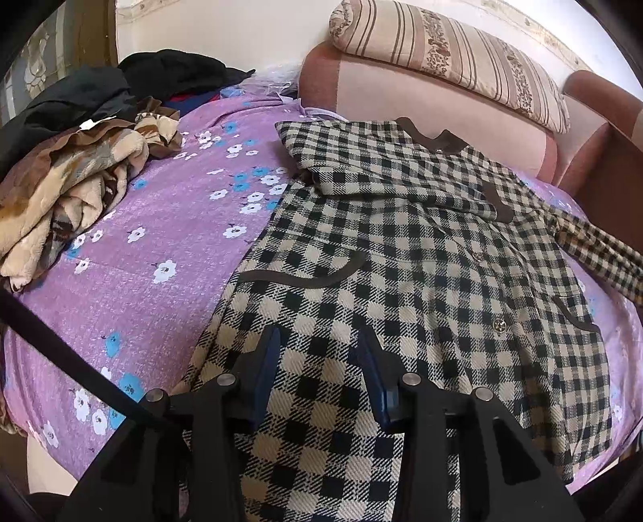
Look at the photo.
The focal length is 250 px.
Guess how far pixel x=343, y=195 is from the lens. Tell me briefly.

Looks like 10.5 inches.

Compared to pixel x=269, y=439, how much farther from the lens is pixel x=487, y=99? Tell me briefly.

11.8 inches behind.

Please give distance of pixel x=453, y=171 from pixel x=135, y=276. Tell me briefly.

Straight line: 17.1 inches.

Measured from the camera, is pixel x=135, y=276 farther than pixel x=306, y=141? (Y/N)

N

